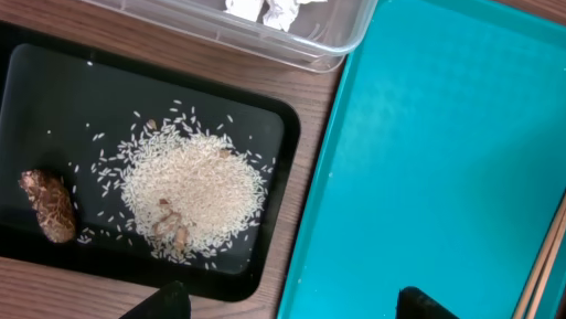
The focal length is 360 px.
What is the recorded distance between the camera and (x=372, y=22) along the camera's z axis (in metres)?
0.346

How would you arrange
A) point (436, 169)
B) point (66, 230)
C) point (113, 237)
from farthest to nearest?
point (436, 169)
point (113, 237)
point (66, 230)

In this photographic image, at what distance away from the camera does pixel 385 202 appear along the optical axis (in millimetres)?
364

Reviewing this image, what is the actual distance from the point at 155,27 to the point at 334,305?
0.324 metres

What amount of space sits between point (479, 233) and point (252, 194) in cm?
24.9

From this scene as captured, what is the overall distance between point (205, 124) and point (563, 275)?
0.415 m

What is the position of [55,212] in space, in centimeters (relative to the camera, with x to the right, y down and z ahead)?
(-19.4, 4.5, 30.8)

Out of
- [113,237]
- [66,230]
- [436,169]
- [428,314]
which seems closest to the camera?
[428,314]

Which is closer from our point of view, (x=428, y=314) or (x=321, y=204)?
(x=428, y=314)

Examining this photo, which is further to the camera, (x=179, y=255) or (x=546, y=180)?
(x=546, y=180)

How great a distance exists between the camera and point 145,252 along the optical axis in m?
0.344

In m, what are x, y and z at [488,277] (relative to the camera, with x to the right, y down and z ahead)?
(0.228, 0.131, 0.383)

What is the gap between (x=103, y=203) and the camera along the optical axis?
337mm

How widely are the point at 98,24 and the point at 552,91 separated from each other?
17.81 inches

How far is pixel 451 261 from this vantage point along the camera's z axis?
377mm

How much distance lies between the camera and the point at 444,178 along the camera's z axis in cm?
36.7

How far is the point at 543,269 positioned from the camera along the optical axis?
1.260 ft

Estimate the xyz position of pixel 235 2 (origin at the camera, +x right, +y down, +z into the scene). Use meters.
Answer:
(-0.040, -0.133, 0.311)

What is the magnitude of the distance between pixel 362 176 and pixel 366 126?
1.96 inches

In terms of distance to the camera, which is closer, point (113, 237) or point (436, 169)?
point (113, 237)

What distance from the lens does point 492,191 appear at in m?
0.374

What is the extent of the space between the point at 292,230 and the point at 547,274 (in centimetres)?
29.3

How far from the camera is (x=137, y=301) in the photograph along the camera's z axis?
13.86 inches
